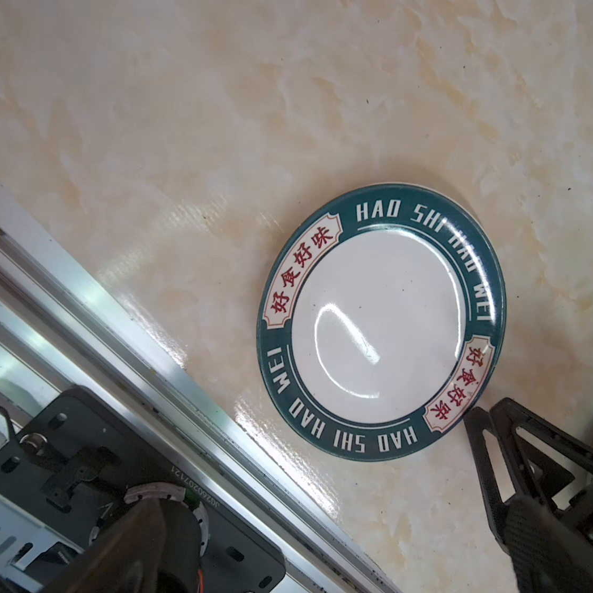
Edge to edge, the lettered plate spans 18 centimeters.
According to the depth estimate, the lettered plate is 26 centimeters from the camera.
